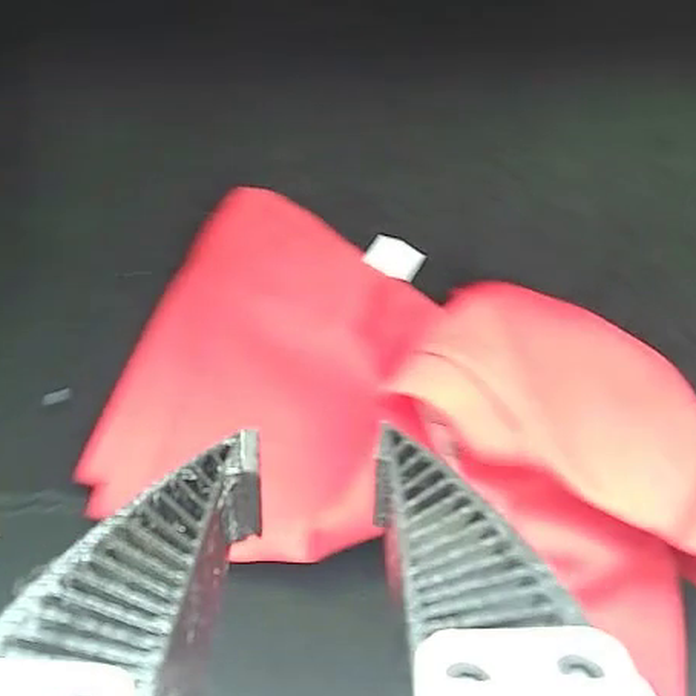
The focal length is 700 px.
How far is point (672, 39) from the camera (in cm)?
32.3
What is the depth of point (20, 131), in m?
0.414
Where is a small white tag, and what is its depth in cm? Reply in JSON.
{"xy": [394, 256], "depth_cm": 34.0}
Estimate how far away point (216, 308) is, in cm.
35.9
